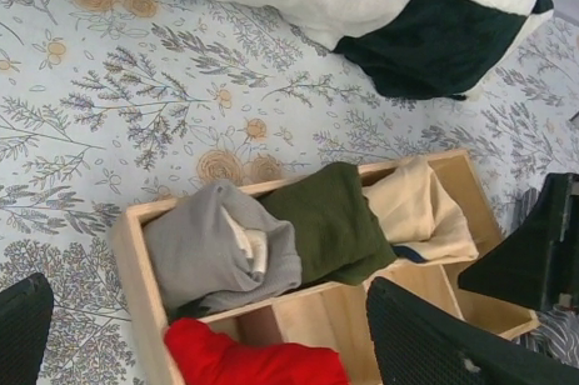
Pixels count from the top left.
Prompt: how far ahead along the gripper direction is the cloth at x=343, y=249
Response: 13.1 centimeters

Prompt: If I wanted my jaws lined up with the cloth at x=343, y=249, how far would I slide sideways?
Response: 8.4 centimeters to the right

